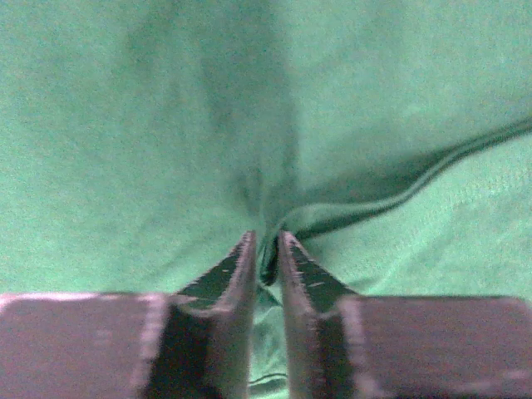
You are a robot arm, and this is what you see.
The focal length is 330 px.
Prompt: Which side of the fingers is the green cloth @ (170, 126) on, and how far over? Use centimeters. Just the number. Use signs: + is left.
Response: +4.3

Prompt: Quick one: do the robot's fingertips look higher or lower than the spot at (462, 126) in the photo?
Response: lower

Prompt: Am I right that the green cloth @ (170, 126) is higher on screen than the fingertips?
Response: yes

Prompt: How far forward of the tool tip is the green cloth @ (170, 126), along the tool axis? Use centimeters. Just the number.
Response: 3.7

